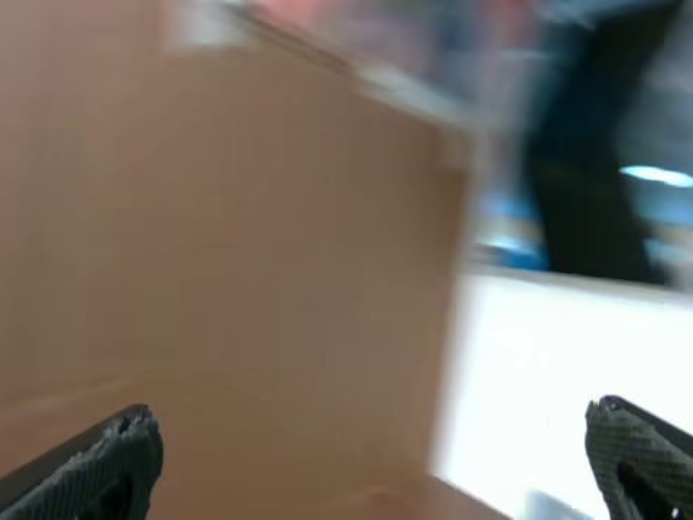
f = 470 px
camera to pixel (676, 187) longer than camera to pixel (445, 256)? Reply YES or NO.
NO
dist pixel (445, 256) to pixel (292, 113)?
Roughly 35.1 cm
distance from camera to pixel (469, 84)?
Roughly 76.7 cm
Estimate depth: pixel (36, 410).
Roughly 42.7 cm
